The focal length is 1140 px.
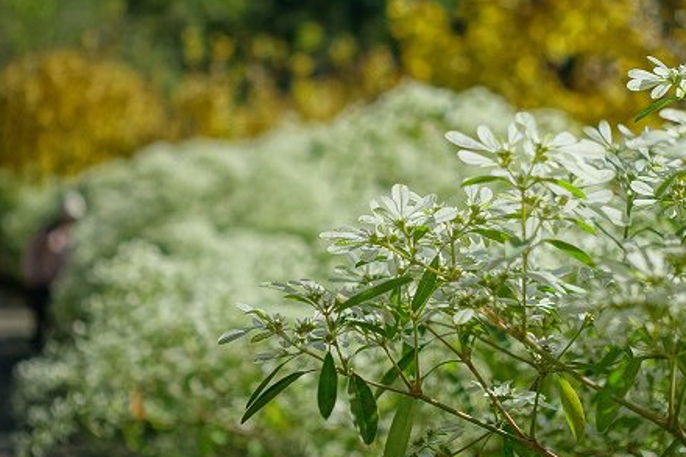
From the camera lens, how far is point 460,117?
6121 mm

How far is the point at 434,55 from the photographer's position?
8543 millimetres

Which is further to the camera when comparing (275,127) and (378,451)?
(275,127)

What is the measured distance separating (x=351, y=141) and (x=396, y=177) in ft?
1.99

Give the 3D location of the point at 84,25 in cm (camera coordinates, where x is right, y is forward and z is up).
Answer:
(-304, 1355, 239)

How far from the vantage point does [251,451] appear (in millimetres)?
3563

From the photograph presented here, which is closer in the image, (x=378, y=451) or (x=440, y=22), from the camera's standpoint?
(x=378, y=451)

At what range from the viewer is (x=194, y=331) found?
378 cm

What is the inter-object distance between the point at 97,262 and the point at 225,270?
1.83 metres

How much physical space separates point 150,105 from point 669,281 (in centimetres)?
1254

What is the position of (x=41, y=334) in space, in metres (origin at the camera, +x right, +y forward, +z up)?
(-1.92, 7.34, -0.67)

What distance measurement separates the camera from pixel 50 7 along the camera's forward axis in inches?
490

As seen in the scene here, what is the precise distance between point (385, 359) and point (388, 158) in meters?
3.36

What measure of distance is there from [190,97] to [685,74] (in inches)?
467

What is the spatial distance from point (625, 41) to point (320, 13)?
8329 millimetres

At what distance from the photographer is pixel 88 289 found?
20.2 feet

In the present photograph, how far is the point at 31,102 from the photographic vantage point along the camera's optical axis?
39.2ft

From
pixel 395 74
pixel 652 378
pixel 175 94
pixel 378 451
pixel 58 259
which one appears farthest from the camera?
pixel 175 94

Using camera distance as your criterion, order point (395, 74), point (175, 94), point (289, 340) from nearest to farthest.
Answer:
point (289, 340)
point (395, 74)
point (175, 94)

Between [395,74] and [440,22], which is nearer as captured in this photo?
[440,22]

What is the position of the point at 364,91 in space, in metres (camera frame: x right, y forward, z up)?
(0.24, 12.82, 1.54)

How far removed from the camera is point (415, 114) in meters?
6.54

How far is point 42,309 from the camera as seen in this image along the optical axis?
24.2 ft
